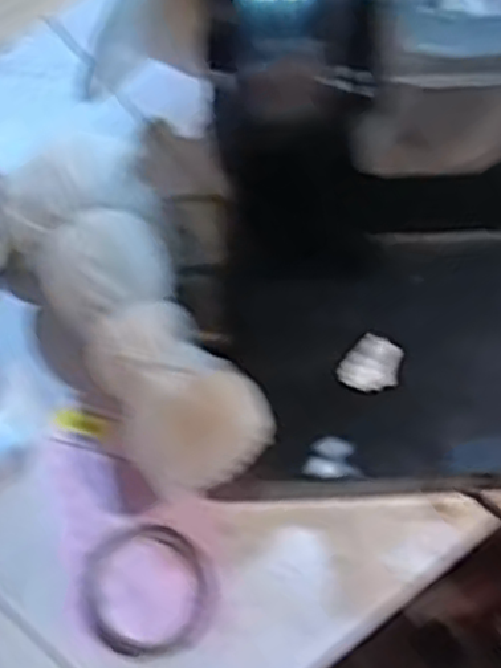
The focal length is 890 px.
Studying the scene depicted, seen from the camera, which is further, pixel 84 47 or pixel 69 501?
pixel 84 47

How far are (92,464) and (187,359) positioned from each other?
124 mm

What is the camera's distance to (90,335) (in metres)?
0.655

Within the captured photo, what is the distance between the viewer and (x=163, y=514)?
26.42 inches

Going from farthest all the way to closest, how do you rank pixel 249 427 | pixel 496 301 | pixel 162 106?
1. pixel 162 106
2. pixel 496 301
3. pixel 249 427

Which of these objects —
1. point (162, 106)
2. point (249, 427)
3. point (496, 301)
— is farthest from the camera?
point (162, 106)

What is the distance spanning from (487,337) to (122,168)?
30.4 centimetres

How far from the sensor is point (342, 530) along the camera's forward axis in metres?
0.677

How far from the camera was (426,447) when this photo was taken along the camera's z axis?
0.670 m

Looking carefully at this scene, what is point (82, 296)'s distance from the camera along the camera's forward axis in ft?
2.149

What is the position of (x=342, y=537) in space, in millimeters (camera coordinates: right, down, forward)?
(65, 149, 676)

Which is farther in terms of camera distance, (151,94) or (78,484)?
(151,94)

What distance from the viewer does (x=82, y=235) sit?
663 mm

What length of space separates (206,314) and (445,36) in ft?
1.139

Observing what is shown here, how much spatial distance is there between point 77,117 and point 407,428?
408 millimetres

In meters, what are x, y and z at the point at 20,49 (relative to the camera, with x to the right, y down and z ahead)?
(-0.226, -0.280, 0.851)

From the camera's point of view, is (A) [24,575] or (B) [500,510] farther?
(B) [500,510]

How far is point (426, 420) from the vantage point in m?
0.674

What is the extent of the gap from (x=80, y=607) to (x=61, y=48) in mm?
532

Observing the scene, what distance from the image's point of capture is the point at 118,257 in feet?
2.142

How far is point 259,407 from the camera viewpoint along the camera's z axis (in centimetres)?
63.1

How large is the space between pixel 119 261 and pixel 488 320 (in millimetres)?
278

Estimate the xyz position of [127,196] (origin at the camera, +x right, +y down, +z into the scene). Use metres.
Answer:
(-0.096, -0.107, 0.689)
